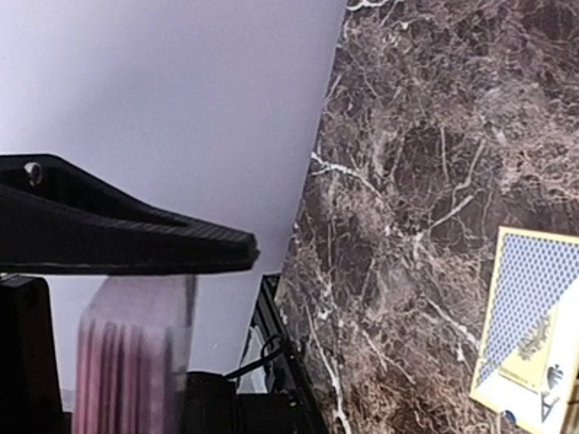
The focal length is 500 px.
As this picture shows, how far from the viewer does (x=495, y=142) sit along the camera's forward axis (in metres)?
0.27

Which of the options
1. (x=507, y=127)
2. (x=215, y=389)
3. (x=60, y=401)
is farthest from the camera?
(x=215, y=389)

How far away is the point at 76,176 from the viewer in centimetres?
12.8

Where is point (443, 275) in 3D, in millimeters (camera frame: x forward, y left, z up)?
(307, -99, -36)

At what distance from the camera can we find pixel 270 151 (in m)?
0.57

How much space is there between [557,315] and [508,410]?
0.05m

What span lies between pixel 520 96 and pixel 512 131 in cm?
2.0

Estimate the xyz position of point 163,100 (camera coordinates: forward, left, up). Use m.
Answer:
(0.515, 0.135, 0.126)

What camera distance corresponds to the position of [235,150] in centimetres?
56.2

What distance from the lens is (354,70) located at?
1.485ft

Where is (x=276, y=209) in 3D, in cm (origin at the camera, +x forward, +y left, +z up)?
(61.0, 1.6, 0.9)

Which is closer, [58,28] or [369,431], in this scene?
[369,431]

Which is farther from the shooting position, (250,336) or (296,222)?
(250,336)

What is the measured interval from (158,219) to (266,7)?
17.57 inches

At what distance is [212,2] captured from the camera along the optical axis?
485mm

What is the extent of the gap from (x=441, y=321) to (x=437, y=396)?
0.159ft

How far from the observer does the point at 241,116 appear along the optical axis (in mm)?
548

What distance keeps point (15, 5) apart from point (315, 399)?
0.51m

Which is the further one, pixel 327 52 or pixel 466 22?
pixel 327 52

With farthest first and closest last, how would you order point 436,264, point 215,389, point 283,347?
point 283,347
point 215,389
point 436,264

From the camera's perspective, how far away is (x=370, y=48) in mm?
425

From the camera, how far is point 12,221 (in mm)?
87

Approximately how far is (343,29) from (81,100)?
0.28 m
